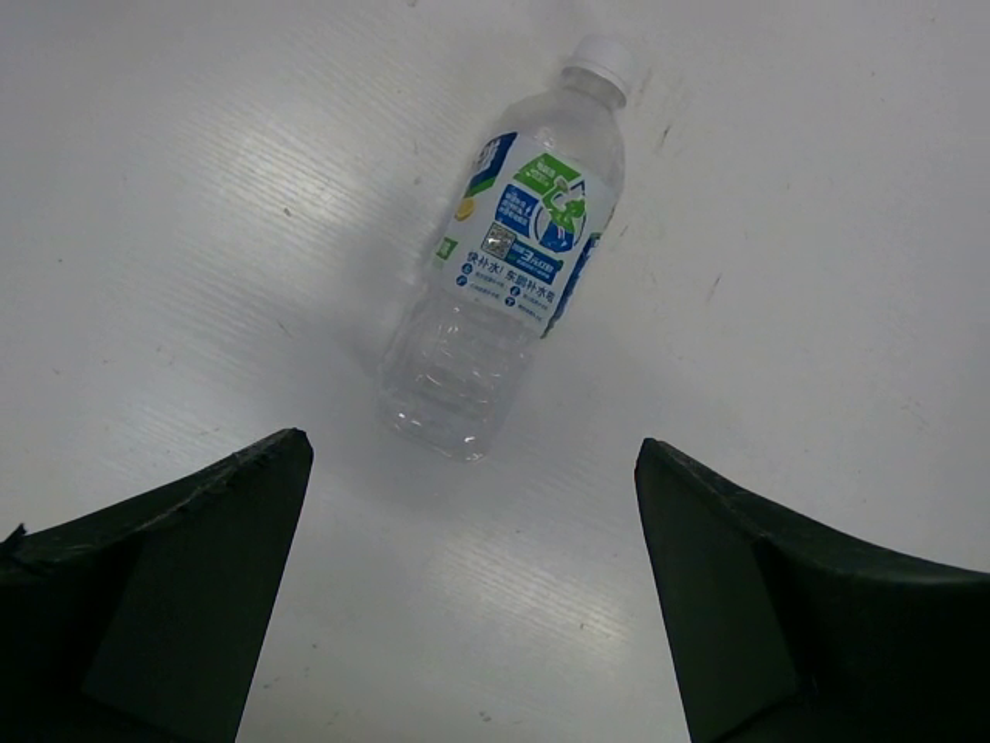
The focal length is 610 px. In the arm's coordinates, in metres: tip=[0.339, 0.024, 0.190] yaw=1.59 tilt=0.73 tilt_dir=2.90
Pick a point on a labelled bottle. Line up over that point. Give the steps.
Labelled bottle: at (511, 263)
Going straight down, the gripper lands at: (423, 368)
Error right in the picture ≈ 0.036 m
Error up in the picture ≈ 0.044 m
Picture right, in the arm's axes = (cos(yaw), sin(yaw)) = (cos(1.59), sin(1.59)) = (-0.019, 1.000)
Picture up, in the arm's axes = (-sin(yaw), cos(yaw)) = (-1.000, -0.019)
Move = error right × picture right + error up × picture up = 0.036 × (-0.019, 1.000) + 0.044 × (-1.000, -0.019) = (-0.045, 0.035) m
Goal = tip + move = (0.339, 0.024) + (-0.045, 0.035) = (0.294, 0.059) m
Distance to move = √((-0.045)² + 0.035²) = 0.057 m
Already lined up (within 0.02 m)? 0.057 ≥ 0.02, so no
